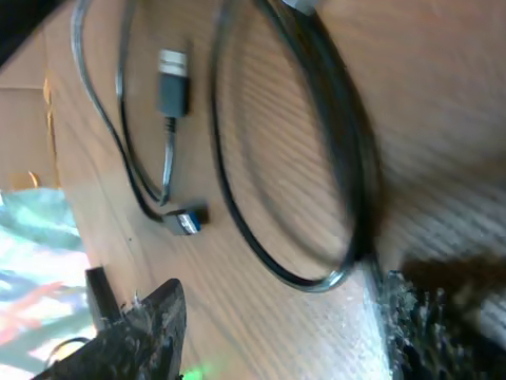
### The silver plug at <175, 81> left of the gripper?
Yes

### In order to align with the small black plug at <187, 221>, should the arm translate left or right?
left

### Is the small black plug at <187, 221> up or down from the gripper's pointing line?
Down

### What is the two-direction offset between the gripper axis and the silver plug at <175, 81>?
Left by 51 mm, up by 48 mm

